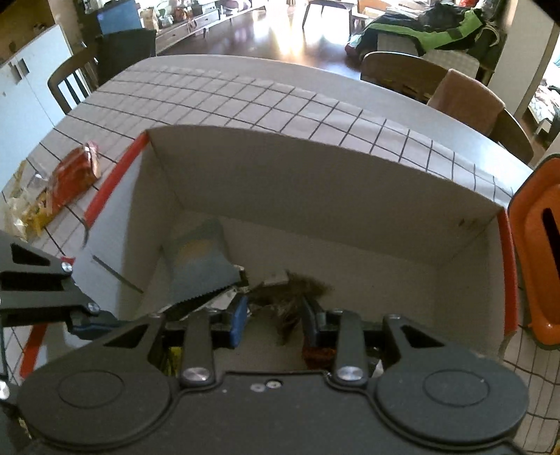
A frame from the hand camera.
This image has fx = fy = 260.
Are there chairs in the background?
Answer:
Yes, there are chairs around the far side of the table.
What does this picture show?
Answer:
A black robotic gripper reaches into a large light-coloured bin holding a few small items, on a table with a white cover patterned with dark grid lines in a room with chairs.
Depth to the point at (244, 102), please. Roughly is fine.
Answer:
About 14 inches
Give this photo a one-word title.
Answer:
Gripper
